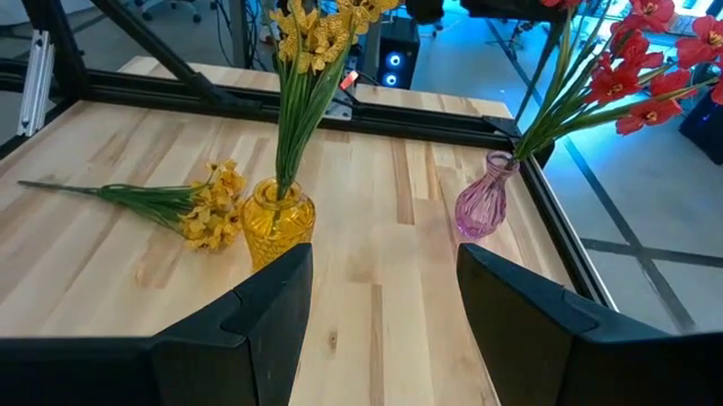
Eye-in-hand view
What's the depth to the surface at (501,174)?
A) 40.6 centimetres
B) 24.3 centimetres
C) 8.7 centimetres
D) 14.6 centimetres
A

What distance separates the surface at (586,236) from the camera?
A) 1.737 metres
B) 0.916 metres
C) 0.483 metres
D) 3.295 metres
A

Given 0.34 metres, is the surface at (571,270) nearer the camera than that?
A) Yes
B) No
B

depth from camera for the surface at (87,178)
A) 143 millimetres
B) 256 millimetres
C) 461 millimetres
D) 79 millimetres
C

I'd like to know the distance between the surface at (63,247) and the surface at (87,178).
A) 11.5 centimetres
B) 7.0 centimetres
A

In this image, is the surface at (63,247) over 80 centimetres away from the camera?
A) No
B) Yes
A

